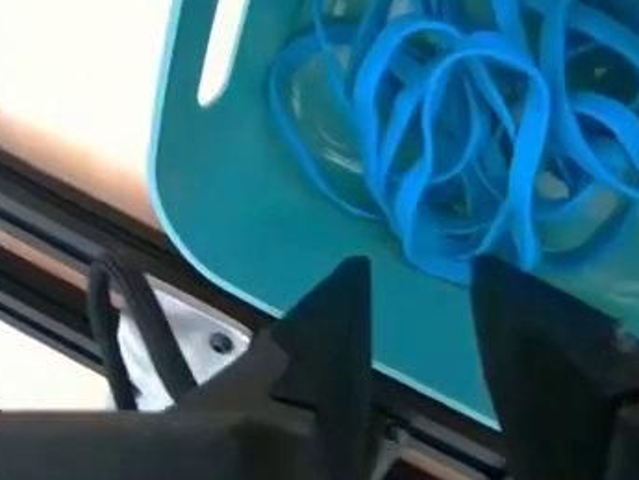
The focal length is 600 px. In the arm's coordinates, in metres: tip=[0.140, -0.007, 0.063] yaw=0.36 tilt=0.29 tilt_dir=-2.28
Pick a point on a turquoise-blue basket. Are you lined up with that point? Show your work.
Turquoise-blue basket: pixel (508, 164)
Going straight down, the gripper lands at: (451, 178)
Error right in the picture ≈ 0.013 m
Error up in the picture ≈ 0.003 m
Picture right, in the arm's axes = (cos(yaw), sin(yaw)) = (cos(0.36), sin(0.36)) = (0.936, 0.352)
Picture up, in the arm's axes = (-sin(yaw), cos(yaw)) = (-0.352, 0.936)
Move = error right × picture right + error up × picture up = 0.013 × (0.936, 0.352) + 0.003 × (-0.352, 0.936) = (0.011, 0.007) m
New position = tip + move = (0.140, -0.007) + (0.011, 0.007) = (0.151, 0.000) m
Distance to move = √(0.011² + 0.007²) = 0.013 m
Lined up (within 0.02 m)? 0.013 < 0.02, so yes
